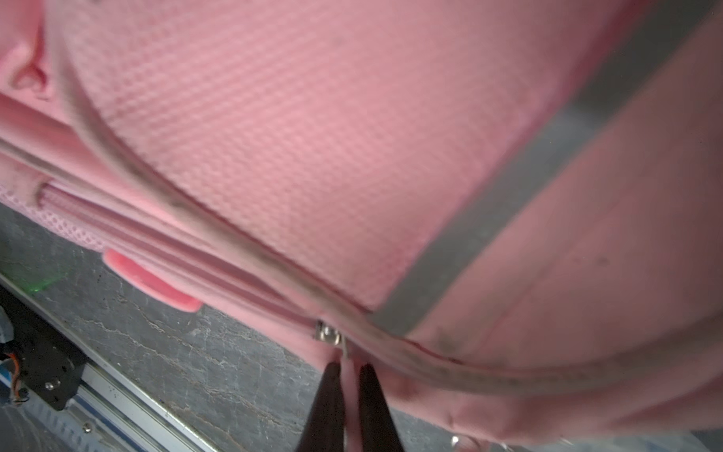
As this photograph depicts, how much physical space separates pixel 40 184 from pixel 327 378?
0.301ft

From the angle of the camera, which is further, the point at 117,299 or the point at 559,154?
the point at 117,299

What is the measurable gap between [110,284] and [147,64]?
0.26m

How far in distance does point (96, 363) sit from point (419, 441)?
29.9cm

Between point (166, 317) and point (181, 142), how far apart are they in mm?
223

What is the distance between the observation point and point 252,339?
20.2 centimetres

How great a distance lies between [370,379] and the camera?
81 millimetres

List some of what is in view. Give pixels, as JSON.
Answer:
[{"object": "metal slider", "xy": [328, 331]}]

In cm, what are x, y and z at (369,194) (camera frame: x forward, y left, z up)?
(5.5, -0.2, 0.6)

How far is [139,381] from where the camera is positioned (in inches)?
9.37

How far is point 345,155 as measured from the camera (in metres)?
0.05

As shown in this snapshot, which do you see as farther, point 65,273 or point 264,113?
point 65,273

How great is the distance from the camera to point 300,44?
47 millimetres

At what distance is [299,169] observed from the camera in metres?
0.05

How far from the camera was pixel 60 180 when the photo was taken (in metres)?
0.06

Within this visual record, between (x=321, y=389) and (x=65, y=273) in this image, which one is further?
(x=65, y=273)

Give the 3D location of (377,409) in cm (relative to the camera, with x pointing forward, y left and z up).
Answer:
(7.0, -0.4, -4.5)

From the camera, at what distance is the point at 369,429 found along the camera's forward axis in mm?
64
